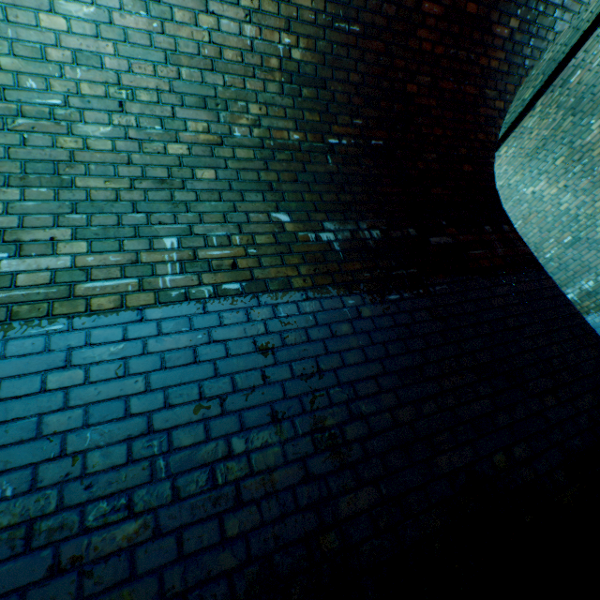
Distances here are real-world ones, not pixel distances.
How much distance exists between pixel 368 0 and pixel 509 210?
5327 mm

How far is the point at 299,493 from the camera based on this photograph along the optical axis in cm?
131

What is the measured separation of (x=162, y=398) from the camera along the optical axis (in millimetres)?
1378

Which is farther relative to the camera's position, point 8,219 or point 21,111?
point 21,111

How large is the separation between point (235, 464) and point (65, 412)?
0.75 metres

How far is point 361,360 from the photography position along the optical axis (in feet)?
5.78

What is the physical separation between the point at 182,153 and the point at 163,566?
88.7 inches

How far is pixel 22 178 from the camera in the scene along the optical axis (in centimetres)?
172

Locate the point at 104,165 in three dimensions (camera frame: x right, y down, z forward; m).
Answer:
(-1.23, -0.85, 1.89)

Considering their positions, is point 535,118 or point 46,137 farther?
point 535,118

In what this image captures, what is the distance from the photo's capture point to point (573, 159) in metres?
5.30

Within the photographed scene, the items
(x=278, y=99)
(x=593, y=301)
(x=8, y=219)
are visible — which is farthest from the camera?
(x=593, y=301)

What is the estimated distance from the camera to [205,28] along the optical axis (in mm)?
2162

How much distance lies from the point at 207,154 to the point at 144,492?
2.06m

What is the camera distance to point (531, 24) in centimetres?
322

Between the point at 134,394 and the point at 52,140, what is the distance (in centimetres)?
166

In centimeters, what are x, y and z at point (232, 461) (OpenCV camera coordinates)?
(-30, 71, 131)

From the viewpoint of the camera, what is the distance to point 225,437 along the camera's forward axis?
1359mm

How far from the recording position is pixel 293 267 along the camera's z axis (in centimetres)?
200

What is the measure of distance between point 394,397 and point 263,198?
160 cm

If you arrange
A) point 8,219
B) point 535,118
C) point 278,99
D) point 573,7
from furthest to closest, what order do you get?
point 535,118 → point 573,7 → point 278,99 → point 8,219

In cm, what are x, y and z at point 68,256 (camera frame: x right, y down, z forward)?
(-124, -23, 161)

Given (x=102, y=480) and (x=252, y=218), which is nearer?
(x=102, y=480)
